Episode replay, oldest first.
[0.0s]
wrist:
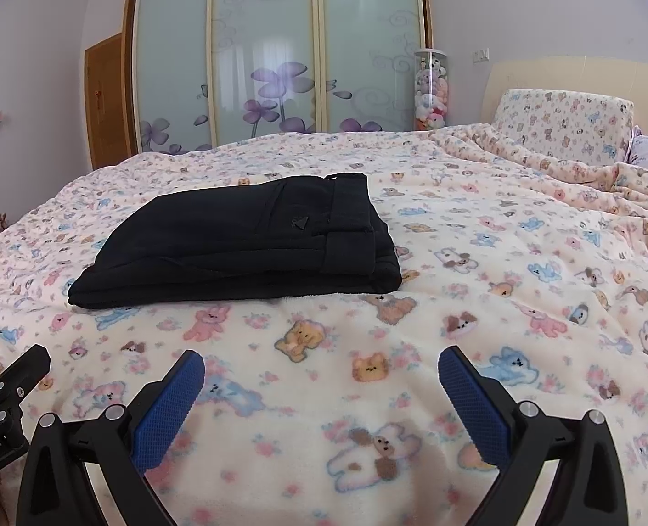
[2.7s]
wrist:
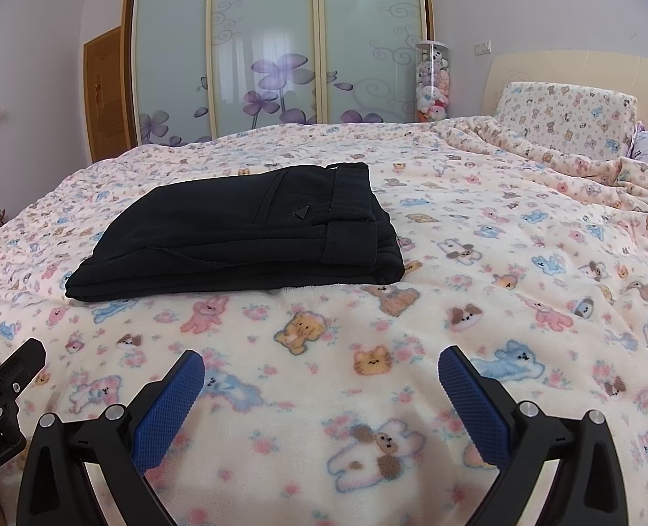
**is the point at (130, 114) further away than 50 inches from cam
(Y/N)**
Y

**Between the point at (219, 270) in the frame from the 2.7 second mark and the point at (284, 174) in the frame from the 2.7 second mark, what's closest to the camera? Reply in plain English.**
Should be the point at (219, 270) in the frame from the 2.7 second mark.

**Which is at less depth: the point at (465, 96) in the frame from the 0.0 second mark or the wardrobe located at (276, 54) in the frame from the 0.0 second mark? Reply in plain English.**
Closer: the point at (465, 96) in the frame from the 0.0 second mark

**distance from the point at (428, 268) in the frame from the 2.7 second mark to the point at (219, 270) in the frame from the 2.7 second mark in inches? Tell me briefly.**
Best guess: 6.9 inches.

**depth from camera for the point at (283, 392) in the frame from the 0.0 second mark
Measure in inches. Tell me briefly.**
Roughly 5.8 inches.

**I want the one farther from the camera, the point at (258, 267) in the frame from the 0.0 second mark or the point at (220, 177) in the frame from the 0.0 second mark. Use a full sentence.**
That's the point at (220, 177) in the frame from the 0.0 second mark.

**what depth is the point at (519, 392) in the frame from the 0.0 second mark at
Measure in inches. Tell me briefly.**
Roughly 4.8 inches.

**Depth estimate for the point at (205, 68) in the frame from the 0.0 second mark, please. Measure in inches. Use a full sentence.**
The camera is 66.9 inches from the point at (205, 68) in the frame from the 0.0 second mark.

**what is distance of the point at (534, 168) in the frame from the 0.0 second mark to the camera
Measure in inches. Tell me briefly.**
Roughly 24.5 inches.

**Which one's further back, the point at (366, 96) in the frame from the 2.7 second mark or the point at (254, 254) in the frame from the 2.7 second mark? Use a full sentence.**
The point at (366, 96) in the frame from the 2.7 second mark, it's more distant.

